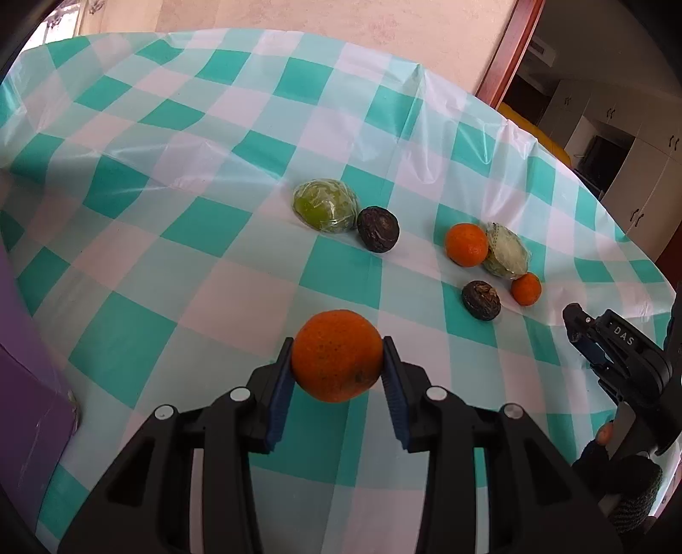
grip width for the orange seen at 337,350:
0.038 m
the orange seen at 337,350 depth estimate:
0.100 m
